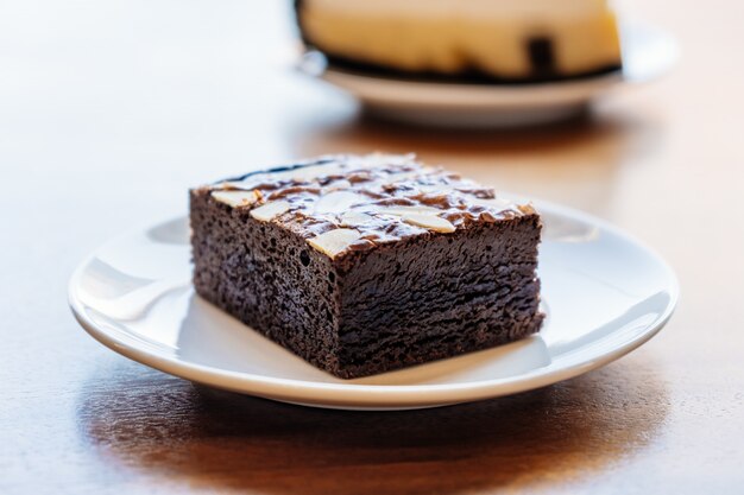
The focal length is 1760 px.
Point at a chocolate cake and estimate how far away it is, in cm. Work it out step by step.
Pixel: (369, 261)
Opposite edges: (193, 242), (537, 280)
Span in pixels = √((537 - 193)² + (280 - 242)²) = 346 px
True span ≈ 8.7 cm
Distance from the camera = focal length × true span / span in pixels = 1760 × 8.7 / 346 = 44.3 cm
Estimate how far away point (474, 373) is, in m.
0.43
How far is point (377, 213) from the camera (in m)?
0.44
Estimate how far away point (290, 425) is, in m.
0.41
